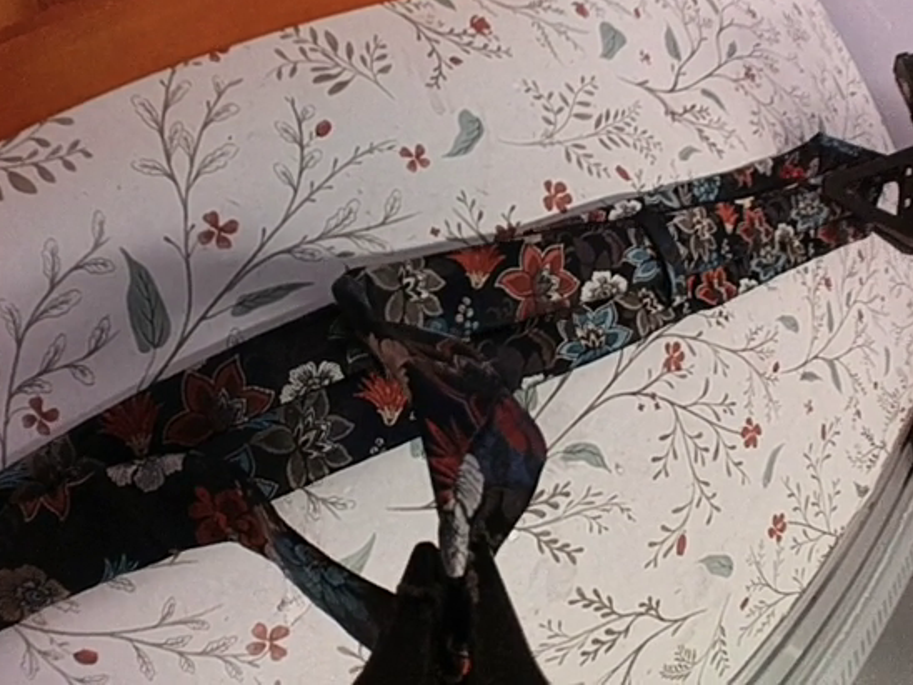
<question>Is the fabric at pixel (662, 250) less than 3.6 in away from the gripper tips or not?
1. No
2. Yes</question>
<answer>1</answer>
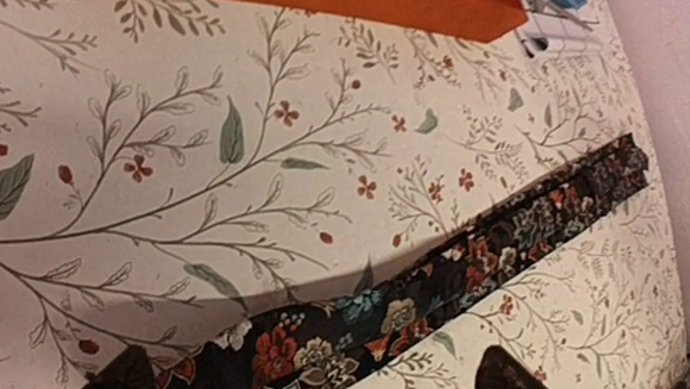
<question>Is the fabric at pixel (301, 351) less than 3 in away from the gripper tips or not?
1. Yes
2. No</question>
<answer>2</answer>
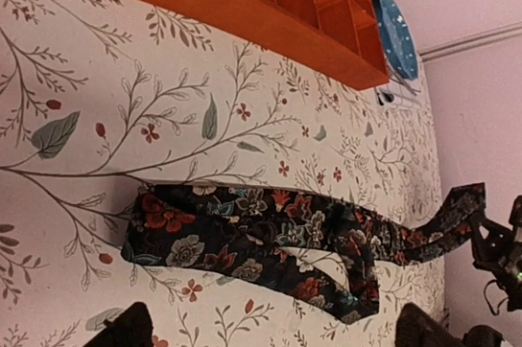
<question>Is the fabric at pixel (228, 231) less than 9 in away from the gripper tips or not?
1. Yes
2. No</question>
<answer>1</answer>
